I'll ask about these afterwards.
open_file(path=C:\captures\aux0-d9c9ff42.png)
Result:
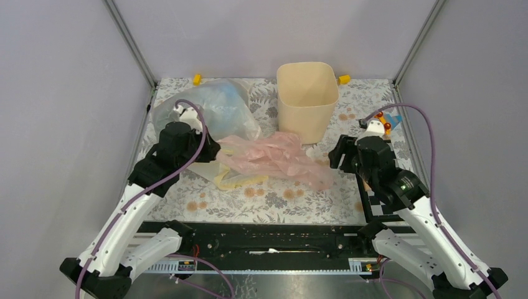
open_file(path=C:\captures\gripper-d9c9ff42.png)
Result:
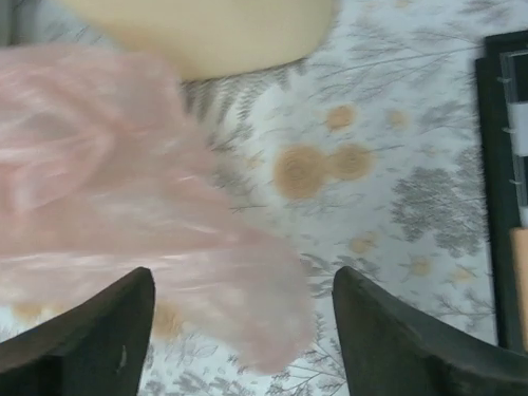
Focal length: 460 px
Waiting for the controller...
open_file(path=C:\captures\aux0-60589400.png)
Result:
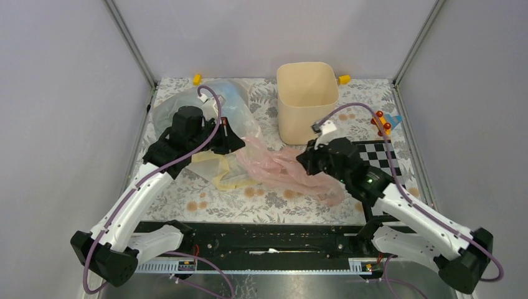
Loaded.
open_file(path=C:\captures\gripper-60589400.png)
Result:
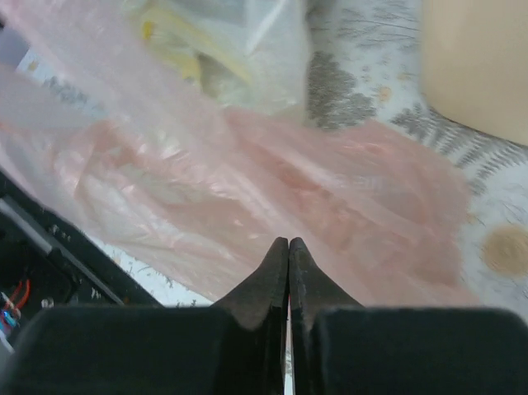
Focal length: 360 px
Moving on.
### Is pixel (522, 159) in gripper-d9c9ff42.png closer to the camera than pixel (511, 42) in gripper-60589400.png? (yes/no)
No.

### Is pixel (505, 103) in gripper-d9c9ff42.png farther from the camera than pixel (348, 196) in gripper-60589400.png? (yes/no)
Yes.

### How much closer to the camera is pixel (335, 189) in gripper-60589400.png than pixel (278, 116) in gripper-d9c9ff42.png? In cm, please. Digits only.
18.4

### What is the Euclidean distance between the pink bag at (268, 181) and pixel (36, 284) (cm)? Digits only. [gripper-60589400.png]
40.5

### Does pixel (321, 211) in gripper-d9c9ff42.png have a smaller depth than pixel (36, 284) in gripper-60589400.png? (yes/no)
Yes.

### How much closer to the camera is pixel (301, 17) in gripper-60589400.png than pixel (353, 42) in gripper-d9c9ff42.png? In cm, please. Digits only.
12.3

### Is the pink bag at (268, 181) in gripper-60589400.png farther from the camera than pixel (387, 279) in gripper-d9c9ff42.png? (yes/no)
No.

